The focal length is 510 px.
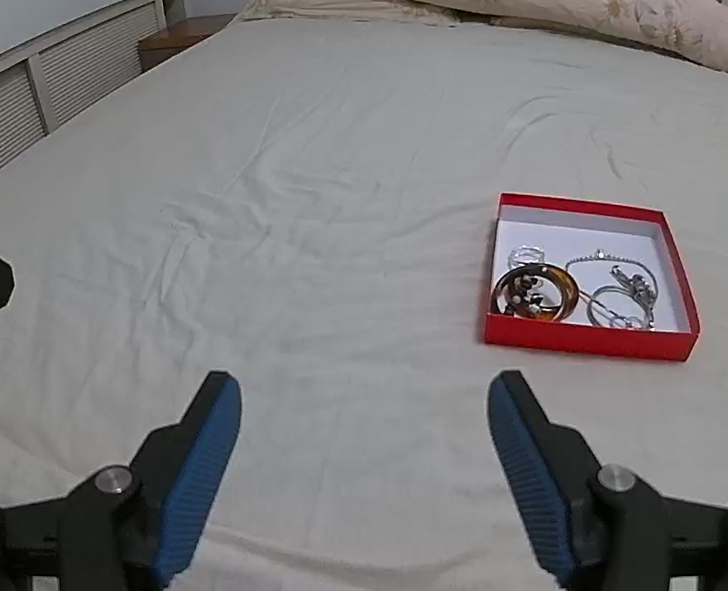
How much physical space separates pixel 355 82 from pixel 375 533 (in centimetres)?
89.1

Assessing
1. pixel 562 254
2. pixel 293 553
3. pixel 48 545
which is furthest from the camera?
pixel 562 254

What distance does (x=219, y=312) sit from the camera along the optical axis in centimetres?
49.9

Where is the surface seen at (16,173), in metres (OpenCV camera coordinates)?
(-0.672, -0.218, 0.792)

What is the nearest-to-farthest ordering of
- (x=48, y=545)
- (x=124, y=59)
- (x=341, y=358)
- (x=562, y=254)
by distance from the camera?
(x=48, y=545) < (x=341, y=358) < (x=562, y=254) < (x=124, y=59)

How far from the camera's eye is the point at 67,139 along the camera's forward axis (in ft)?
2.934

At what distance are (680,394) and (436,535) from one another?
24.8 centimetres

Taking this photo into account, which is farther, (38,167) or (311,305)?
(38,167)

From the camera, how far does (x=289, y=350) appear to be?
0.458m

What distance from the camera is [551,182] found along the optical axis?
0.657 m

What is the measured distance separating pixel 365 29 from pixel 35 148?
95.6 cm

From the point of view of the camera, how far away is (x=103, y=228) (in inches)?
24.52

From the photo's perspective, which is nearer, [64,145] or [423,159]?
[423,159]

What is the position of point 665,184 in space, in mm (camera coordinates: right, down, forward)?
(446, -154, 643)

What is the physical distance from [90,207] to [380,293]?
0.471 metres

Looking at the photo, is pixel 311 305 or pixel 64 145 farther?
pixel 64 145

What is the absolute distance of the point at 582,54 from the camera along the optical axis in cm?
113.9

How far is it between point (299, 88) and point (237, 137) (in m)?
0.243

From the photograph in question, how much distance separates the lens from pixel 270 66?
1.107m

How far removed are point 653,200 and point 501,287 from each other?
1.038 ft

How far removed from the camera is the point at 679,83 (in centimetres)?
98.7

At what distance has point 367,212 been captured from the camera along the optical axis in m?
0.616

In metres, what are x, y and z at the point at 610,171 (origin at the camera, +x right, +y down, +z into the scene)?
(0.366, -0.177, 0.673)
